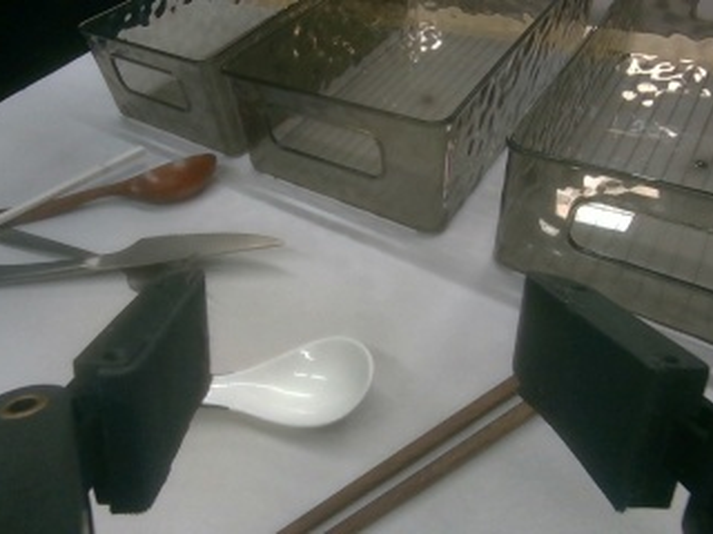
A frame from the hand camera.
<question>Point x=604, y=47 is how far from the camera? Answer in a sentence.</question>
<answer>Judging by eye, point x=604, y=47 is 32.5 centimetres from the camera.</answer>
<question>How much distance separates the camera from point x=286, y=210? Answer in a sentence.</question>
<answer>Point x=286, y=210 sits 31.6 centimetres from the camera.</answer>
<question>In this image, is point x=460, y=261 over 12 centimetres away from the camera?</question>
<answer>yes</answer>
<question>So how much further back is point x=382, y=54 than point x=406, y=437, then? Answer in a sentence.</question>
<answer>How much farther point x=382, y=54 is than point x=406, y=437 from the camera: 22.5 centimetres.</answer>
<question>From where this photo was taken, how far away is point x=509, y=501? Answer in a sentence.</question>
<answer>The distance from the camera to point x=509, y=501 is 19.3 centimetres.</answer>
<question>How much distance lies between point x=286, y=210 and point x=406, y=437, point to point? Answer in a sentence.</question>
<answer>The distance of point x=286, y=210 from point x=406, y=437 is about 16.6 centimetres.</answer>
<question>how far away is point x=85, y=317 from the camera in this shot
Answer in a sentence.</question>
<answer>The camera is separated from point x=85, y=317 by 27.1 centimetres.</answer>
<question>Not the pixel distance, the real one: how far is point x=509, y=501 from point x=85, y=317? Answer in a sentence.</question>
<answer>The distance from point x=509, y=501 to point x=85, y=317 is 23.9 centimetres.</answer>
